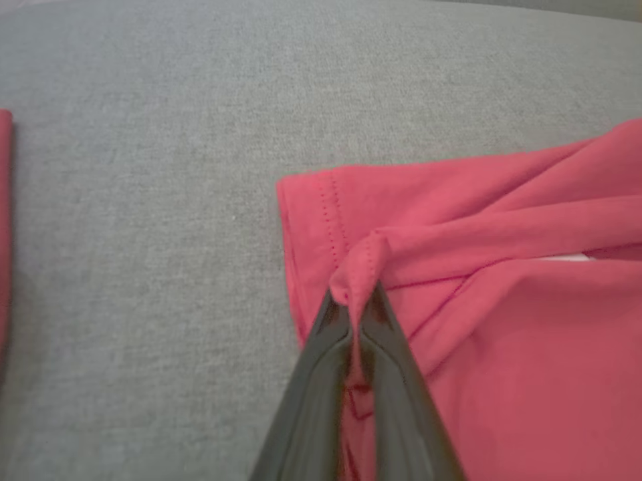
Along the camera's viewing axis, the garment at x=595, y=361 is 3.4 in out.
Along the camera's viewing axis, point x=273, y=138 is 5.6 in out.
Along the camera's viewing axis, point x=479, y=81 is 6.6 in out.
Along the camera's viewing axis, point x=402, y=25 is 8.2 in out.
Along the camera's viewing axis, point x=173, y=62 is 7.0 in out.
